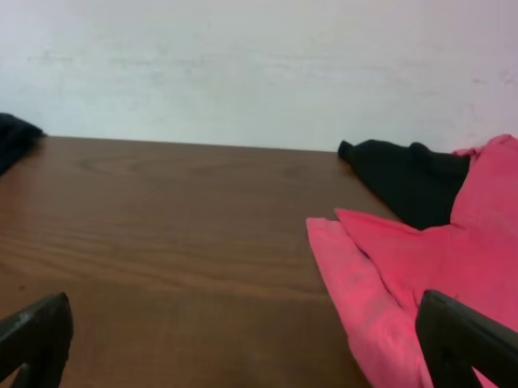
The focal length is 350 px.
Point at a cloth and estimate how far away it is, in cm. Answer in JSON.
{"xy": [413, 177], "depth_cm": 49.7}
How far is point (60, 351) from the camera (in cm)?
9.1
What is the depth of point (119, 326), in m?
0.29
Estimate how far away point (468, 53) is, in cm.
50.0
